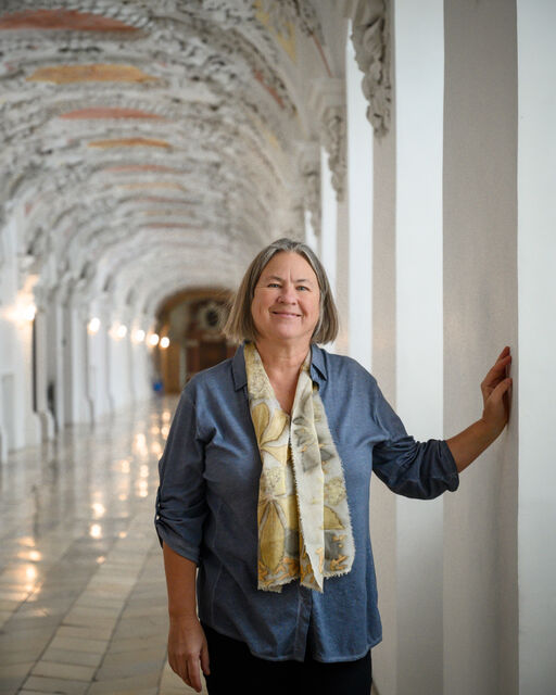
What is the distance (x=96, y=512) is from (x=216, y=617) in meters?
7.75

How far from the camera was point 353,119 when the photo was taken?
6.25 metres

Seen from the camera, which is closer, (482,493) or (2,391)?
(482,493)

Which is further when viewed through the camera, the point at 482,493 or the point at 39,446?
the point at 39,446

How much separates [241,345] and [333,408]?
1.30ft

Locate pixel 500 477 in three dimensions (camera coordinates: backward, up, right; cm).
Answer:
(-239, -43, 74)

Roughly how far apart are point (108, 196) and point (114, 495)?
11840mm

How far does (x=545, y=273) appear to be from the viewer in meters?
2.17

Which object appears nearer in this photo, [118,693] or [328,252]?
[118,693]

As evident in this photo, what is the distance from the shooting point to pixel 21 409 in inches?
658

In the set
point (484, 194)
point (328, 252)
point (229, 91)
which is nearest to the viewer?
point (484, 194)

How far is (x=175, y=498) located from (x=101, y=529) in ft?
22.1

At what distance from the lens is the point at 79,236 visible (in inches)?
875

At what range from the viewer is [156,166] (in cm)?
1820

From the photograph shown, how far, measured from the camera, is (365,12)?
4367mm

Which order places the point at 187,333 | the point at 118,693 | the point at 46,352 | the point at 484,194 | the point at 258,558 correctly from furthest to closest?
the point at 187,333 → the point at 46,352 → the point at 118,693 → the point at 484,194 → the point at 258,558

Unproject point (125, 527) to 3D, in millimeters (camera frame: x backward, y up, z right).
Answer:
(-8648, -2174, -1846)

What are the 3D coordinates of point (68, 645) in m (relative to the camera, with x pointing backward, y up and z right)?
(-5.07, -2.11, -1.48)

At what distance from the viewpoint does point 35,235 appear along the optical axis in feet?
61.7

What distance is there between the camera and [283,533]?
212 centimetres

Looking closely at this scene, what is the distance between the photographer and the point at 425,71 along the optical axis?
4.09 m

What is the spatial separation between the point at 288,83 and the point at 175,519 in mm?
8696

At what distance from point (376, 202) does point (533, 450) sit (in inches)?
107
